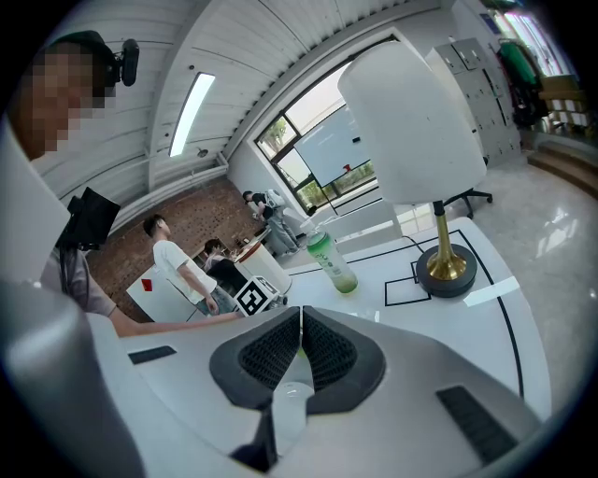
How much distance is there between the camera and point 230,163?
3205 millimetres

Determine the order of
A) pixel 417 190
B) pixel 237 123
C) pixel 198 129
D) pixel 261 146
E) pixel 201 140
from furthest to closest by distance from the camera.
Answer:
pixel 261 146 > pixel 237 123 > pixel 201 140 > pixel 198 129 > pixel 417 190

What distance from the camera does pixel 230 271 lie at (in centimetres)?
168.5

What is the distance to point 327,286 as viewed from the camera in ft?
1.435

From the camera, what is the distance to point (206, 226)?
2667 mm

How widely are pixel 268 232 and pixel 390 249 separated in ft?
10.239

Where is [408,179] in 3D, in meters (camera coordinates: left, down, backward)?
(-0.115, -0.064, -0.122)

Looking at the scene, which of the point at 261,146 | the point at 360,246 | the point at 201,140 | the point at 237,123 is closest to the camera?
the point at 360,246

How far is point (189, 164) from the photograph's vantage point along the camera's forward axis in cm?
235.7

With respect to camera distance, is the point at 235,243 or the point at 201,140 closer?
the point at 201,140

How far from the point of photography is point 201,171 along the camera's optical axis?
279.8 cm

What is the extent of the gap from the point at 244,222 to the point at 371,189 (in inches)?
116.56

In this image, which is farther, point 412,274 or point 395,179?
point 412,274

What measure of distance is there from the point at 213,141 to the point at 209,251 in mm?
2334

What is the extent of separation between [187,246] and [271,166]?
2516mm

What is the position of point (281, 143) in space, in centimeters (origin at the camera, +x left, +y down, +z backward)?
(42.0, -215.4, -278.4)

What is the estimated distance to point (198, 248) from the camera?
241.2 cm

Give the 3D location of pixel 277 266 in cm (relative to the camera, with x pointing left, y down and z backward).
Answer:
(9.1, 10.9, -55.8)

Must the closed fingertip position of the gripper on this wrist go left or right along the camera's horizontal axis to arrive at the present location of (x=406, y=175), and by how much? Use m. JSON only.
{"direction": "right", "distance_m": 0.120}

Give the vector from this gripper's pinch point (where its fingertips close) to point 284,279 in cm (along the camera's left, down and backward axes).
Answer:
(5.8, 11.0, -45.1)

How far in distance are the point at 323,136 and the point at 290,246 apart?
2205 millimetres

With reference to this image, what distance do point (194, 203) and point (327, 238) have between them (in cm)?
336.9

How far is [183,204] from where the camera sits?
94.29 inches

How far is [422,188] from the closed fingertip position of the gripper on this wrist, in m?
0.170

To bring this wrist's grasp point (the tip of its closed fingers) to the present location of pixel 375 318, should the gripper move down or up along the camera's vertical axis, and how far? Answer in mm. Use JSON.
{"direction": "down", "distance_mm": 116}

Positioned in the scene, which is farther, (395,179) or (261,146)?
(261,146)

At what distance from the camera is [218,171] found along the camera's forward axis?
2838 mm
